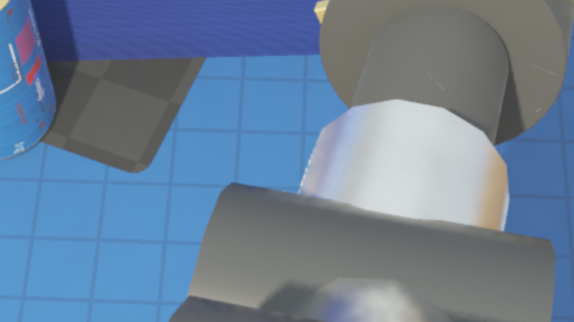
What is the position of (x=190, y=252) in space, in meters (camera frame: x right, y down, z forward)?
(-0.049, 0.047, 0.684)

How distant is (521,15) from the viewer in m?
0.422

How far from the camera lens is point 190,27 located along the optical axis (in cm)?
72.3

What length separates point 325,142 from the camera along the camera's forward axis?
1.250ft

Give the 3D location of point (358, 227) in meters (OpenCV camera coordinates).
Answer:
(0.017, 0.016, 0.328)

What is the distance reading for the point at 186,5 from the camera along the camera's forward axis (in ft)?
2.319

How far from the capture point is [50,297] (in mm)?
670

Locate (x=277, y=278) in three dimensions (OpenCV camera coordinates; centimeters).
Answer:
(-0.2, 2.8, 31.5)

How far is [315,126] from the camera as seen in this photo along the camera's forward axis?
72.4 centimetres

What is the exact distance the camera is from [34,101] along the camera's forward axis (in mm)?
688

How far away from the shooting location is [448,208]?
0.351 meters

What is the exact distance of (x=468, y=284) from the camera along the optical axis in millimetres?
314
